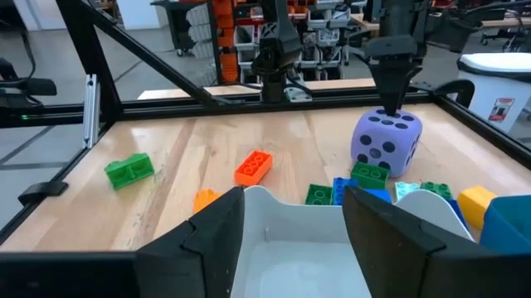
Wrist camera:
Input: how far forward along the approach axis is the purple die relative to the finger tips
In mm, please.
Output: 252 millimeters
Input: Does the TCP fall short of the green brick at (371, 175) after 560 millimeters along its heading?
Output: no
Input: Which direction, left or right, aligns the end effector with the purple die?
Output: right
Input: In this wrist-cam shot, is the green brick at (371, 175) on the left or the right side of the fingers?
Output: right
